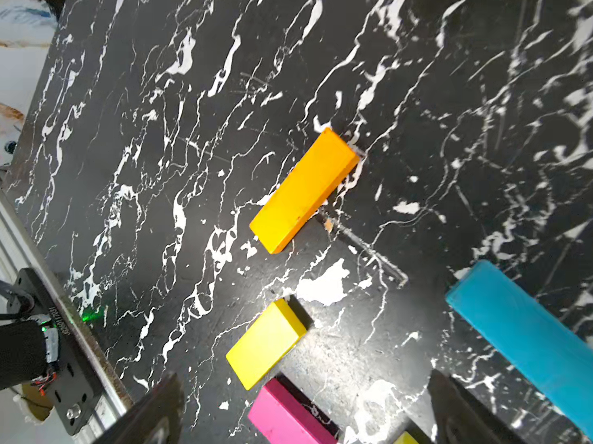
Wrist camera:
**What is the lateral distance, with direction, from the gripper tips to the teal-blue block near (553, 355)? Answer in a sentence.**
Measured sideways from the fingers, the position of the teal-blue block near (553, 355) is 0.117 metres to the right.

